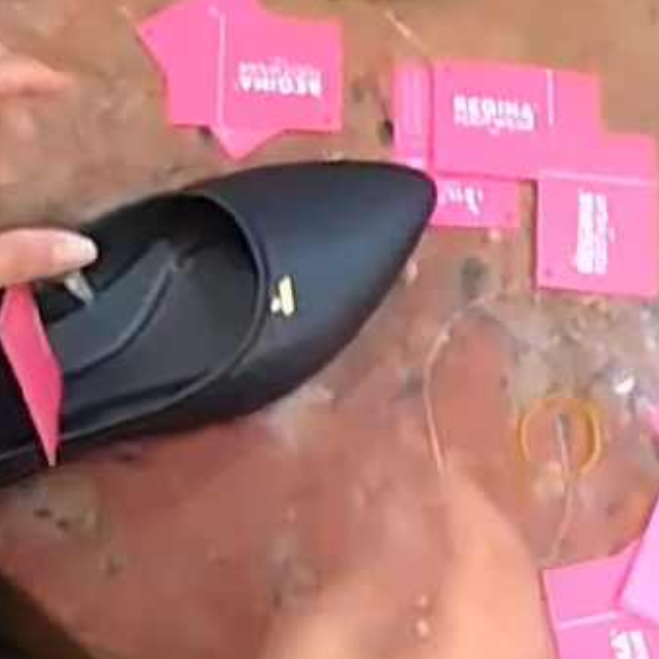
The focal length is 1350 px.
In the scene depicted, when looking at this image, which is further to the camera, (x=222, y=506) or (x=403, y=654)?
(x=222, y=506)

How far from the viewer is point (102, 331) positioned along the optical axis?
54.6 centimetres

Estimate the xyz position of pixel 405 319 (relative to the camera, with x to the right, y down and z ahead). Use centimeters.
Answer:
(3.2, -0.4, 56.2)

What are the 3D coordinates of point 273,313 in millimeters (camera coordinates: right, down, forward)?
(-22, -6, 518)

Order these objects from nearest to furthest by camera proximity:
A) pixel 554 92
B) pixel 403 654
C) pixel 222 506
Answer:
1. pixel 403 654
2. pixel 222 506
3. pixel 554 92

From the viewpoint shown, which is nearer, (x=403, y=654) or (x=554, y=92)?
(x=403, y=654)

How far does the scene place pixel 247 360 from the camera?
0.516m

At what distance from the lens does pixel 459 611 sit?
0.406 metres

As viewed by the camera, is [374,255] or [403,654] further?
[374,255]

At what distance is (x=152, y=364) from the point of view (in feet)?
1.810

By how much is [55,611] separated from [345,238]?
184mm

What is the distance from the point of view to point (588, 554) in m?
0.534

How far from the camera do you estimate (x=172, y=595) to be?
1.716 ft

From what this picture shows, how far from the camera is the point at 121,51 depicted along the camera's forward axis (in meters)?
0.595

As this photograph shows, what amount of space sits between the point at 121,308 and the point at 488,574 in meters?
0.205

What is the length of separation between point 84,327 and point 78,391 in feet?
0.085

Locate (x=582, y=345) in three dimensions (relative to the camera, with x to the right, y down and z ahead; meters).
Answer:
(0.106, 0.007, 0.563)

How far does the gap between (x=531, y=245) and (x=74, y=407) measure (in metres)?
0.203

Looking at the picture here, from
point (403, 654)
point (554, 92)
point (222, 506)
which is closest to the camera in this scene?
point (403, 654)

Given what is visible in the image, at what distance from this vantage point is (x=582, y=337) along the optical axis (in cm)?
56.4

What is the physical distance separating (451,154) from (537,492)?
0.151 metres

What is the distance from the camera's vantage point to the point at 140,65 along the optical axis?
0.593 meters

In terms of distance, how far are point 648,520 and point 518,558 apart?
0.428 feet
